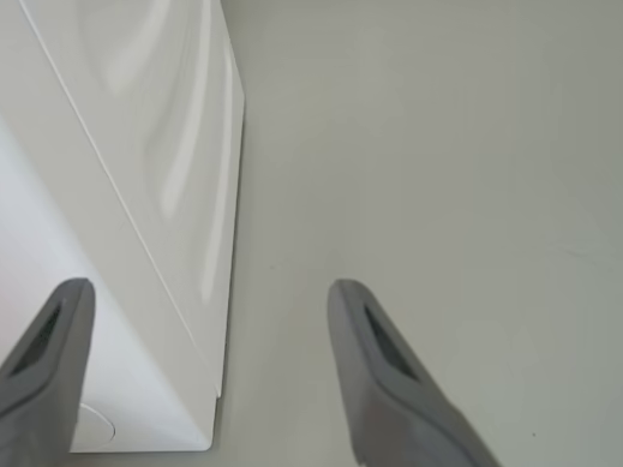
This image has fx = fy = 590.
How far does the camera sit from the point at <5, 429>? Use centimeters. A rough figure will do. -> About 7 cm.
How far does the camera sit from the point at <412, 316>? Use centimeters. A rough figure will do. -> About 50 cm.
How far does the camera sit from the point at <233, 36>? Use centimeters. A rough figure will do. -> About 87 cm.
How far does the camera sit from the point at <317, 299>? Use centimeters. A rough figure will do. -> About 53 cm.
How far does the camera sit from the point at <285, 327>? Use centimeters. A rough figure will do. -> About 51 cm.
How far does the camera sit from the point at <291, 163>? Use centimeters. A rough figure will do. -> About 66 cm.
